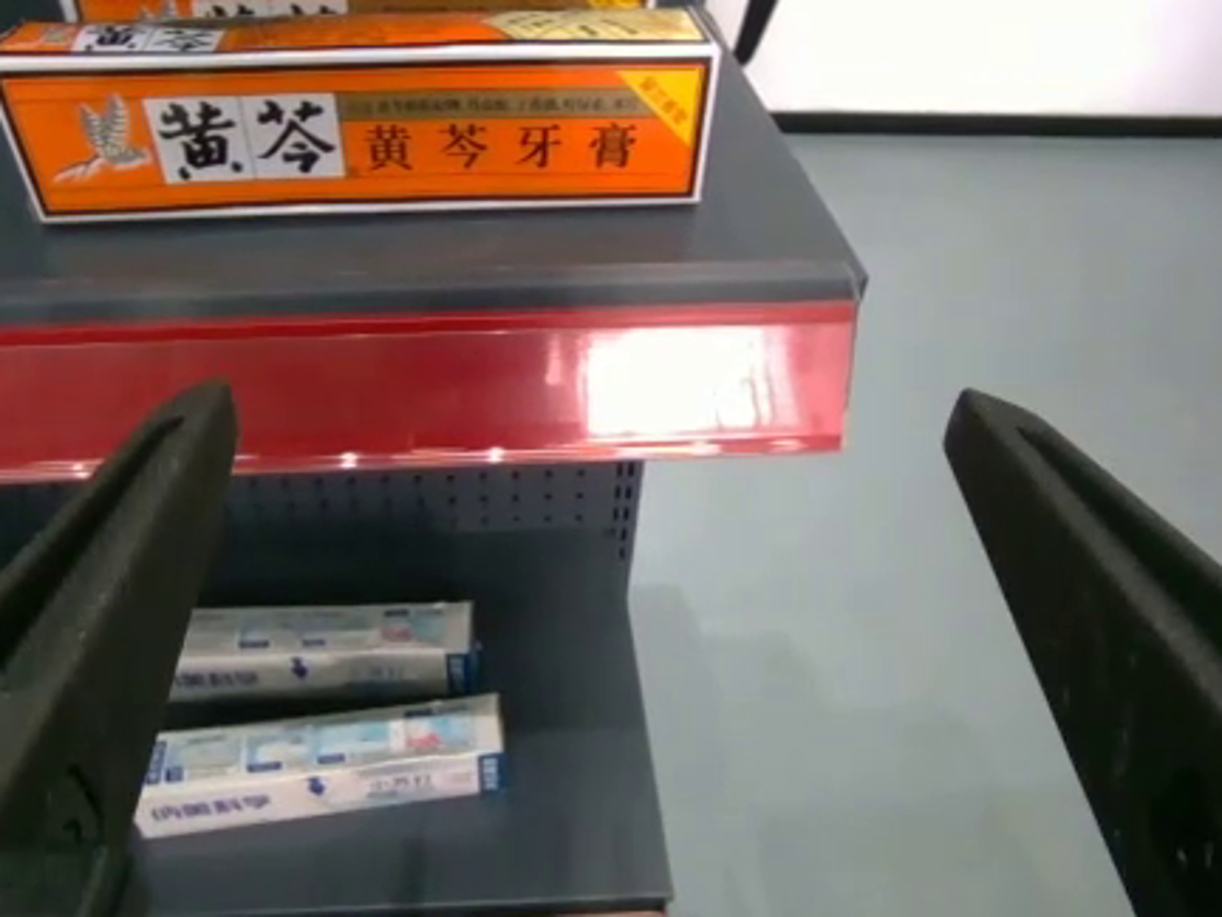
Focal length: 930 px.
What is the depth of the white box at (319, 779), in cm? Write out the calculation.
Real span: about 6.1 cm
Edge pixels: (312, 720), (324, 813)
Span in pixels = sqrt((324 - 312)^2 + (813 - 720)^2) = 94 px
Depth = focal length * real span / span in pixels = 930 * 6.1 / 94 = 60.4 cm
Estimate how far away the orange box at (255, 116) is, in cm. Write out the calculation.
Real span: about 19.5 cm
Edge pixels: (2, 123), (712, 105)
Span in pixels = sqrt((712 - 2)^2 + (123 - 105)^2) = 710 px
Depth = focal length * real span / span in pixels = 930 * 19.5 / 710 = 25.5 cm
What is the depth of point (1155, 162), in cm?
239.1
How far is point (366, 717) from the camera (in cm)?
57.8
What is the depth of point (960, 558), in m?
1.511
